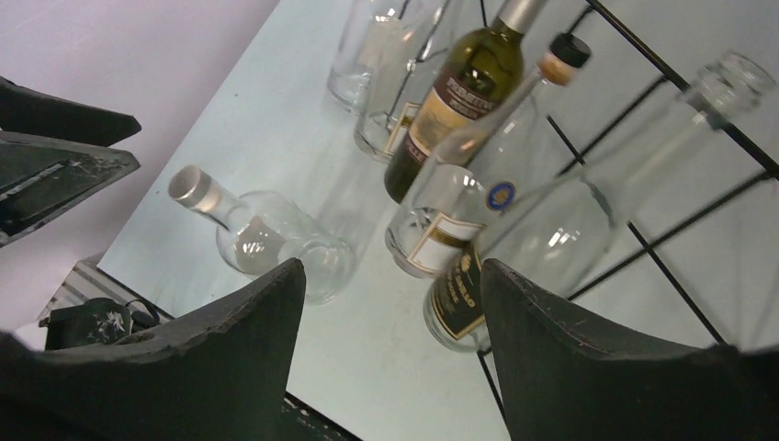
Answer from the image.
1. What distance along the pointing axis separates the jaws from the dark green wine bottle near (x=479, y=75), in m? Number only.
0.240
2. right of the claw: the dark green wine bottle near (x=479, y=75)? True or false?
true
